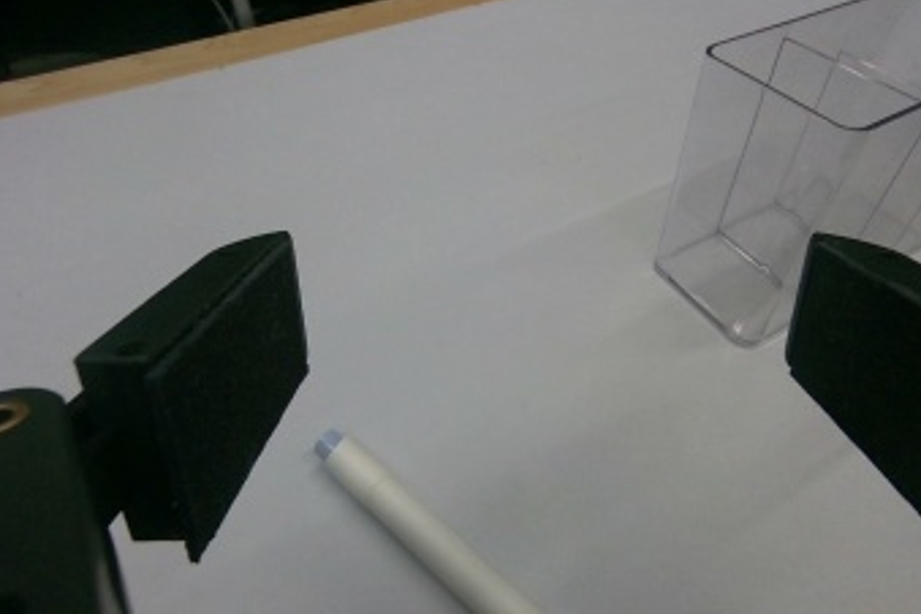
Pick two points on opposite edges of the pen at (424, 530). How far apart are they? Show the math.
Physical size ≈ 1.3 cm
Endpoints: (407, 550), (436, 518)
Apparent size = √((436 − 407)² + (550 − 518)²) = 43 px
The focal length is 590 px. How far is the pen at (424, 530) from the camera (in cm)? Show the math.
Distance from the camera = focal length × physical size ÷ apparent size = 590 × 1.3 ÷ 43 = 17.8 cm
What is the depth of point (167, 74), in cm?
43.8
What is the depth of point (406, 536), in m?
0.18
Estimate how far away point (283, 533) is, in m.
0.19
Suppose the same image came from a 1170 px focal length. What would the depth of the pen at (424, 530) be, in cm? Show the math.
Distance from the camera = focal length × physical size ÷ apparent size = 1170 × 1.3 ÷ 43 = 35.4 cm
